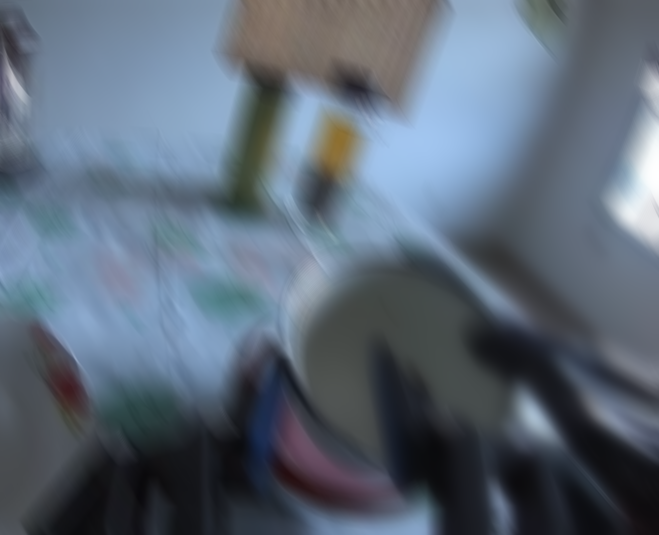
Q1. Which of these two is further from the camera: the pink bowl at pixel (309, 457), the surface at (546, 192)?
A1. the surface at (546, 192)

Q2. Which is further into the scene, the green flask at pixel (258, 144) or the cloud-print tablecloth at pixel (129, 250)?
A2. the green flask

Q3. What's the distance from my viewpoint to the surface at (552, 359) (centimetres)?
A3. 11.0 centimeters

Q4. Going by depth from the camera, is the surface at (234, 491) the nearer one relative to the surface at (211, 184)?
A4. yep

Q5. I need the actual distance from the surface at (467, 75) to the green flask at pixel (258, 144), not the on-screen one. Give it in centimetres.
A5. 222.9 centimeters

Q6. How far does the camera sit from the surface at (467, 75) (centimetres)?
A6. 199.0 centimeters

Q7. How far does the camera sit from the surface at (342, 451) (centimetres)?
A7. 9.9 centimeters

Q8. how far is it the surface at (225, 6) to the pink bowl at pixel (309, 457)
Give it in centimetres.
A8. 179.2 centimeters

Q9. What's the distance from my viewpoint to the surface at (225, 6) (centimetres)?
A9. 123.1 centimeters

